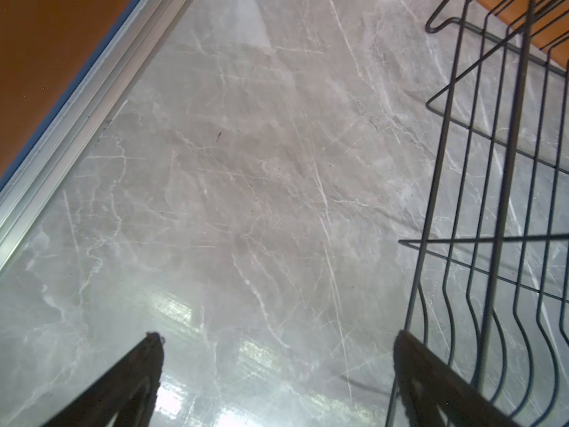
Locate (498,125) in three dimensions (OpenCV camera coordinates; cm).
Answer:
(23.1, -8.8, 26.1)

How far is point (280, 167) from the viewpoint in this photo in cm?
21.0

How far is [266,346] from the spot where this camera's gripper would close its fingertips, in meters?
0.112

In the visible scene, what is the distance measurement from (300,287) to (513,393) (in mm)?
228

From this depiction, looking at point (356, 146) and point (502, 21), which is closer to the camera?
point (356, 146)

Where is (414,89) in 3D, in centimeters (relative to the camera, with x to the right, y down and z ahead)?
(13.3, -11.8, 24.5)

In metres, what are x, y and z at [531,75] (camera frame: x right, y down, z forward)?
(0.283, -0.147, 0.278)

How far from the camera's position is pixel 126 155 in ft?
0.612

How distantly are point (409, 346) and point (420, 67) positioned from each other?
0.867ft

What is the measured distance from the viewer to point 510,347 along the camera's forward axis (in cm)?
23.7

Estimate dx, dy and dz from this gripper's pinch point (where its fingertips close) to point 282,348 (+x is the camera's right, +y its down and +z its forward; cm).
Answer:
(0.1, 5.4, 10.1)

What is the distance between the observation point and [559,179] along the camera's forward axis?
0.270 meters

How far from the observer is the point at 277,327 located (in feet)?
0.646

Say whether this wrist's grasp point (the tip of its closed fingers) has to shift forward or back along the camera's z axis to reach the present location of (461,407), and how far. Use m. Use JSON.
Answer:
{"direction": "back", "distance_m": 0.030}

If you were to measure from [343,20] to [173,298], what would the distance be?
28.6cm

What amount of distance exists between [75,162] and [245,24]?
18.2 centimetres

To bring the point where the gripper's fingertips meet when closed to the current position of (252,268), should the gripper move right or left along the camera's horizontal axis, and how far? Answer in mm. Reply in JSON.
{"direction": "left", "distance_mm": 24}

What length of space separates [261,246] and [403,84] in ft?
0.683

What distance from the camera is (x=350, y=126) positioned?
0.745 ft

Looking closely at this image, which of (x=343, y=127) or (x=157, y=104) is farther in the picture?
(x=343, y=127)

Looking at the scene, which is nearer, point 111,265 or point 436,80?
point 111,265

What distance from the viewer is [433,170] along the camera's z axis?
240 mm

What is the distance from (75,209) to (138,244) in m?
0.052

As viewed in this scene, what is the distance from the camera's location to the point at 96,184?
181mm

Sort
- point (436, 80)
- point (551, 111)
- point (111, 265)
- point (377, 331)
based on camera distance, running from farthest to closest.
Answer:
point (551, 111) → point (436, 80) → point (377, 331) → point (111, 265)

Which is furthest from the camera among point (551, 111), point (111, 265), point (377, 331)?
point (551, 111)

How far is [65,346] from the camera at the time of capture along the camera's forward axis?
16.8cm
